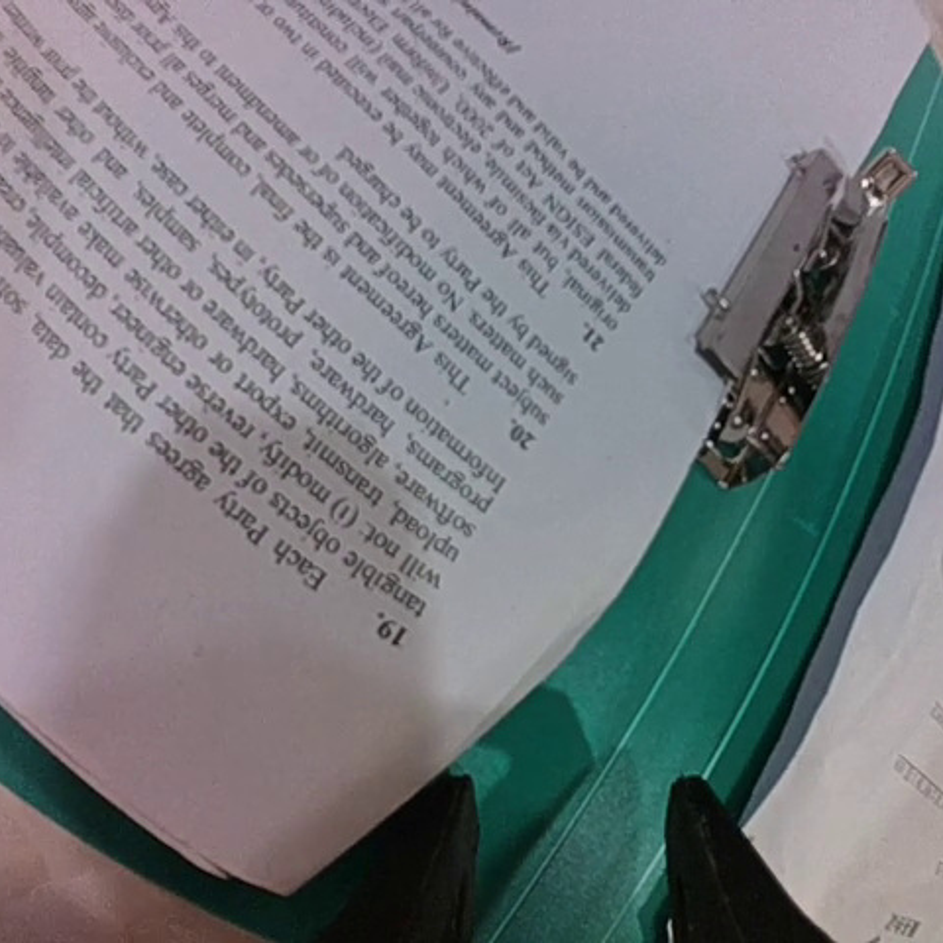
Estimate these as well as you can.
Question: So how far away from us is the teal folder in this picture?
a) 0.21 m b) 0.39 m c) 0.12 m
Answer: c

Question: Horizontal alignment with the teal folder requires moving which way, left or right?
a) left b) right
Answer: b

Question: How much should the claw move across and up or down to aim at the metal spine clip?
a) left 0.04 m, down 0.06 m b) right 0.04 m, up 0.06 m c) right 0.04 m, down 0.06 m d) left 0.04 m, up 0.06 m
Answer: b

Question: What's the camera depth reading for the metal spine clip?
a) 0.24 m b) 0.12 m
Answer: b

